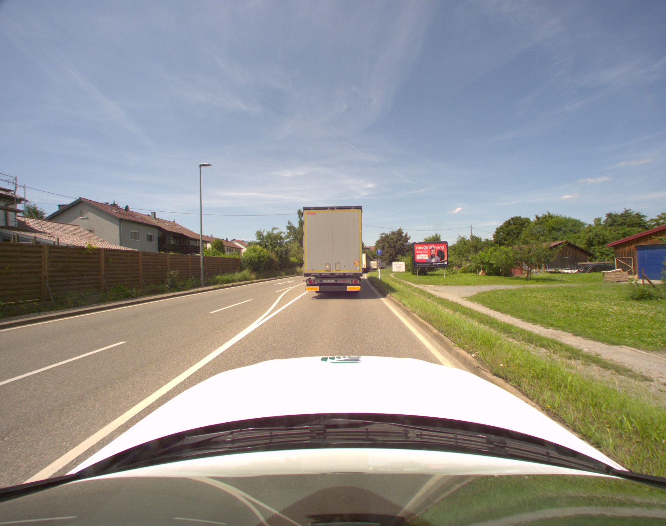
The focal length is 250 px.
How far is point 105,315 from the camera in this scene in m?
7.63

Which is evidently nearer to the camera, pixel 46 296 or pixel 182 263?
pixel 46 296

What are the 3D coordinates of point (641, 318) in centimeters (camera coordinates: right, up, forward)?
(884, -164, 725)

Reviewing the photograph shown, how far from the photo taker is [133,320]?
699 cm

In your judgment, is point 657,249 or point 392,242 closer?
point 657,249

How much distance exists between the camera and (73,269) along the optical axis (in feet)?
29.7

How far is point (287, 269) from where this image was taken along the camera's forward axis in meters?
36.2

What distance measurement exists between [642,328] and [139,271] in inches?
713

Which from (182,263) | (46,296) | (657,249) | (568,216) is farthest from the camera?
(568,216)

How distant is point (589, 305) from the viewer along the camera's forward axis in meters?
9.28

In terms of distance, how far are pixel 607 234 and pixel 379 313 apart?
50.3 meters

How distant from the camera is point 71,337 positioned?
5.33m

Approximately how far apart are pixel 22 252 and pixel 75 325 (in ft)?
11.7

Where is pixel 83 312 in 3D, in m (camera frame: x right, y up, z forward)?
(-8.11, -1.61, 7.96)

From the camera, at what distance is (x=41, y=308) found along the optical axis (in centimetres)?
782

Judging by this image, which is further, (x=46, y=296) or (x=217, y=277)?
(x=217, y=277)

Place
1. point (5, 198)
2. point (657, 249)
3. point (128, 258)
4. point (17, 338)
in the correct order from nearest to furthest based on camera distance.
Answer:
point (17, 338)
point (128, 258)
point (5, 198)
point (657, 249)

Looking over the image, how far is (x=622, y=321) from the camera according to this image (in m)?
7.05

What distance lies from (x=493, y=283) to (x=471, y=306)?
45.2ft

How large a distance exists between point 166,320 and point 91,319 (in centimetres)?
241

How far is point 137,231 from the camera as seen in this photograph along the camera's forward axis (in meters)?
34.1

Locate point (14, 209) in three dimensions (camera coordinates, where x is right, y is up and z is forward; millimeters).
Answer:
(-25911, 4112, 19988)

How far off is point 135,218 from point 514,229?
7568 centimetres
